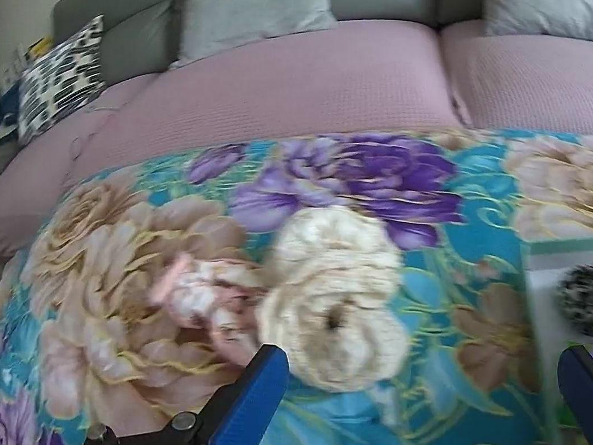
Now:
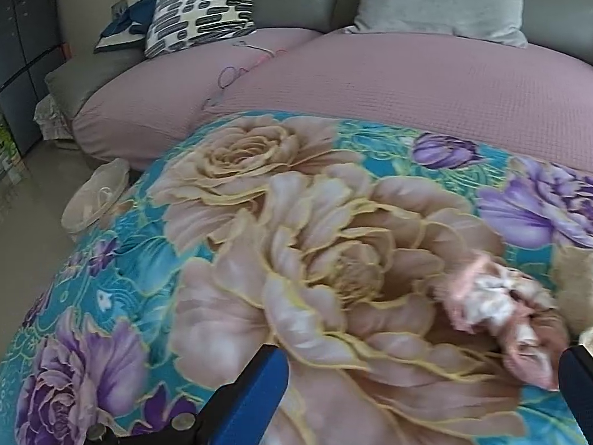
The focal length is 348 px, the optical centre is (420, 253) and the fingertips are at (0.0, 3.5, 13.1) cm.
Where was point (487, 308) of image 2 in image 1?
[189, 302]
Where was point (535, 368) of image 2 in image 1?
[238, 350]
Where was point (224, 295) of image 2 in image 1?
[63, 344]
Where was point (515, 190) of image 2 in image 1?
[268, 177]
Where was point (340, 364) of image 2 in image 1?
[125, 377]
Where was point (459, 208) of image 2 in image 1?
[214, 213]
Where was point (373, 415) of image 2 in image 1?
[147, 416]
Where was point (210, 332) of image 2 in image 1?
[59, 375]
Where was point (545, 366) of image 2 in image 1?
[246, 346]
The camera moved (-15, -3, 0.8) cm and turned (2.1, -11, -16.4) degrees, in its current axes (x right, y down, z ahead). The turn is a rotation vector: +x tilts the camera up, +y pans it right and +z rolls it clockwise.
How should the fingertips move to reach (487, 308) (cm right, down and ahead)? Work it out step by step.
Same point in image 1: (189, 302)
Lens distortion: too large to triangulate
Depth by eye ≈ 19.7 cm
Right of the camera = (x - centre x) × depth / focal length = (487 - 420) × 19.7 / 348 = 3.8 cm
Down from the camera = (y - centre y) × depth / focal length = (308 - 253) × 19.7 / 348 = 3.1 cm
Offset = (right, down, depth) - fingertips = (3.8, 3.1, 19.7) - (0.0, 3.5, 13.1) = (3.8, -0.4, 6.6) cm
Would the fingertips close on that exact spot? no
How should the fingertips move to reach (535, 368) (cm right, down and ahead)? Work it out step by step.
Same point in image 1: (238, 350)
Lens distortion: too large to triangulate
Depth by eye ≈ 18.8 cm
Right of the camera ≈ 6.7 cm
Down from the camera ≈ 6.8 cm
Offset = (right, down, depth) - fingertips = (6.7, 6.8, 18.8) - (0.0, 3.5, 13.1) = (6.7, 3.3, 5.7) cm
Would the fingertips close on that exact spot? no
